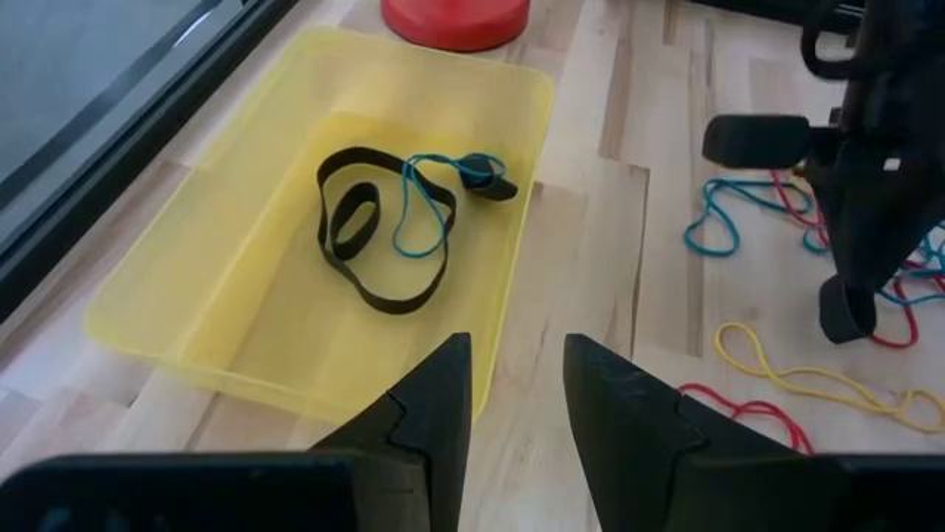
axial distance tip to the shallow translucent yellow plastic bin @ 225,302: 170 millimetres
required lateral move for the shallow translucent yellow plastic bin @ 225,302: left
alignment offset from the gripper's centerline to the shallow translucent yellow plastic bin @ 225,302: left: 164 millimetres, down: 62 millimetres
